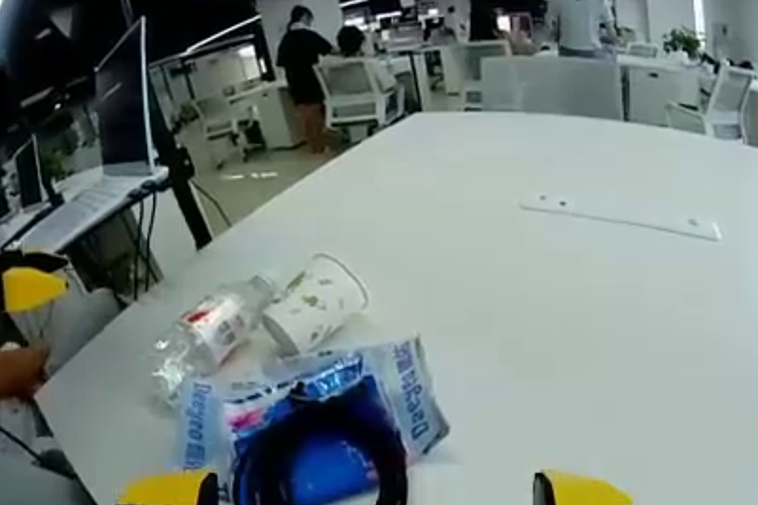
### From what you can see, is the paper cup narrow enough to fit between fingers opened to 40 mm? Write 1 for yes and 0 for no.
0

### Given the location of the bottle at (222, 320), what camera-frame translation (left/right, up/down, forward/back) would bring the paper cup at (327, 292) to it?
100 mm to the left / 26 mm down / 10 mm forward

